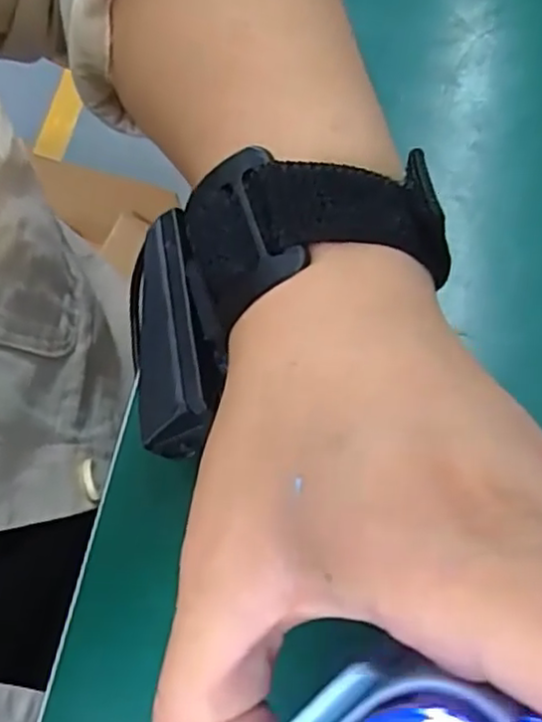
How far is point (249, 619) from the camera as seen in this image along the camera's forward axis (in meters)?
0.117

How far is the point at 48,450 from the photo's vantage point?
0.223 meters

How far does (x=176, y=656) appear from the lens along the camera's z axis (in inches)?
4.88

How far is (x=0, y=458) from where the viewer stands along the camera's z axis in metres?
0.191

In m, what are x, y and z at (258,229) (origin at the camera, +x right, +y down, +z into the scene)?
(-0.002, -0.029, 0.140)

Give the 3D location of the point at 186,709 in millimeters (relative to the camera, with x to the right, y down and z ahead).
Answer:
(-14, 62, 120)

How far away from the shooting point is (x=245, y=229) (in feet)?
0.469

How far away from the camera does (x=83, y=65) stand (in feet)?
0.713

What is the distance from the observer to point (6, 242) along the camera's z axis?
0.186 meters

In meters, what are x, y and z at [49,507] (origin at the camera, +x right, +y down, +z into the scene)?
(-0.069, 0.047, 0.221)

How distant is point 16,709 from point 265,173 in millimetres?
175

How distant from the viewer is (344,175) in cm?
14.8

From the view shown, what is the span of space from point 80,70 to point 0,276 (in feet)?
0.264

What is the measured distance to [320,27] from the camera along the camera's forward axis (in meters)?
0.179

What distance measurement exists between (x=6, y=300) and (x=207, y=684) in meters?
0.119
